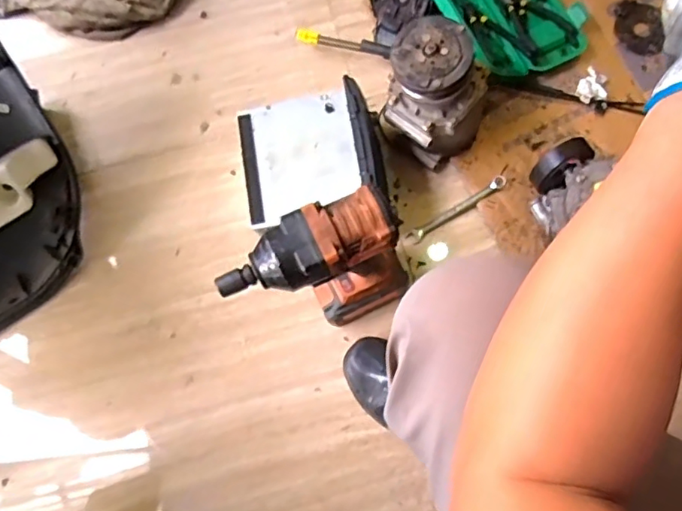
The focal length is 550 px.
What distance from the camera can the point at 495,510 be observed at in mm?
215

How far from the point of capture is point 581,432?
218 mm

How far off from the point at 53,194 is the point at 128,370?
276mm

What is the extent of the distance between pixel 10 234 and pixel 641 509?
2.930 feet

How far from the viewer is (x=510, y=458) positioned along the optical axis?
0.22 m

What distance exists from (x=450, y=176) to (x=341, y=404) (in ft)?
1.27

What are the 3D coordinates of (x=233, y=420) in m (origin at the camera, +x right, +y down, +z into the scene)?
(-0.147, 0.238, 0.807)

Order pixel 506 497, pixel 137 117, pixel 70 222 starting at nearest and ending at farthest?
pixel 506 497 → pixel 70 222 → pixel 137 117

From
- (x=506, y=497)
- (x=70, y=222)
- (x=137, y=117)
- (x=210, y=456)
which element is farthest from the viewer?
(x=137, y=117)

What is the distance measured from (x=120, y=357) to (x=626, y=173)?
0.79 m

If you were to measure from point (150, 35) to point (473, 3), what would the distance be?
54.4 cm

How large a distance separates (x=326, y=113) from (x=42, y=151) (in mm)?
387

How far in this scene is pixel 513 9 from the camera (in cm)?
89.8

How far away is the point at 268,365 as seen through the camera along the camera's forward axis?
0.82 metres

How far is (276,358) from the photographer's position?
824 millimetres

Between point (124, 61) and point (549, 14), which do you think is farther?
point (124, 61)

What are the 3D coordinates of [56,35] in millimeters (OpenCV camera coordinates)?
(-472, -371, 1061)

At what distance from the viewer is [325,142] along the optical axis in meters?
0.79

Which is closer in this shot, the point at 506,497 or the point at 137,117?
the point at 506,497

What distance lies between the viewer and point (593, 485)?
0.22 meters

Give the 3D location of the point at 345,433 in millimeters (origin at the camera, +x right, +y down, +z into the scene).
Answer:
(11, 254, 774)

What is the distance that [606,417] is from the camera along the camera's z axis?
216 millimetres

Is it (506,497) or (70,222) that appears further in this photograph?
(70,222)
